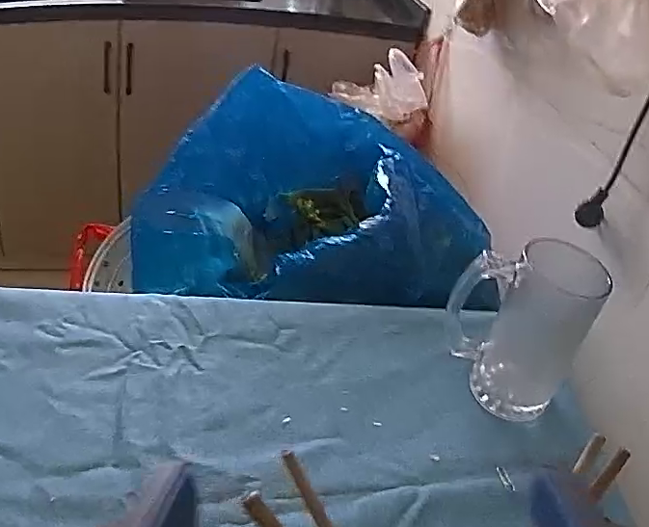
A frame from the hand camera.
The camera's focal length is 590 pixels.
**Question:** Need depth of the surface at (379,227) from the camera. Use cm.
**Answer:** 64.2 centimetres.

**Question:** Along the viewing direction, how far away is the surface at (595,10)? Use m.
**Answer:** 0.563 metres.

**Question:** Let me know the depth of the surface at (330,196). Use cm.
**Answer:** 85.8 centimetres.

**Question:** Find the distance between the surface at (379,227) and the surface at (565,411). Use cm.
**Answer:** 27.5 centimetres.

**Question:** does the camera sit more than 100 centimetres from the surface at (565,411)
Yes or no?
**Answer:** No.

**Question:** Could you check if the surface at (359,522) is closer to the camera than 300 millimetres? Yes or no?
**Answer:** No.

